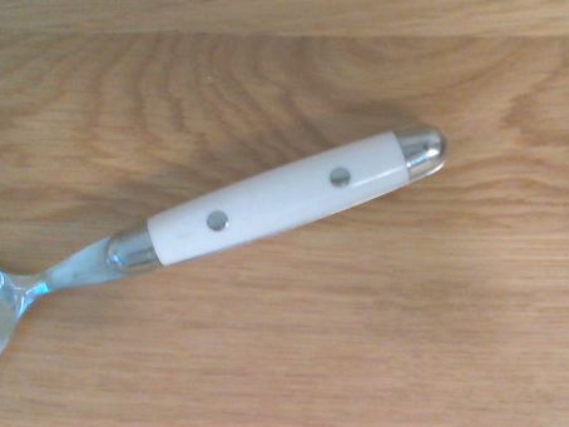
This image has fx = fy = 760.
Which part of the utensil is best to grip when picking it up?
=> The middle of its white handle
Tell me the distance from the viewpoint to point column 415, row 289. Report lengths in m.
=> 0.196 metres
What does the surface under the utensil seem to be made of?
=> It seems to be made of wood.
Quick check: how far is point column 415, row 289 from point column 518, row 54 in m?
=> 0.066 metres
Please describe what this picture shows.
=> A utensil with a white handle, two metal rivets and a metal end cap lies on a light brown wooden surface, with its head mostly cut off at the left edge.
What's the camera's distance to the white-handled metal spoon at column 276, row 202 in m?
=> 0.179 metres
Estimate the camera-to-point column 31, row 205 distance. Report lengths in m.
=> 0.201 metres
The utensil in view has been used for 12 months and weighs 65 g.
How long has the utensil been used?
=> 12 months
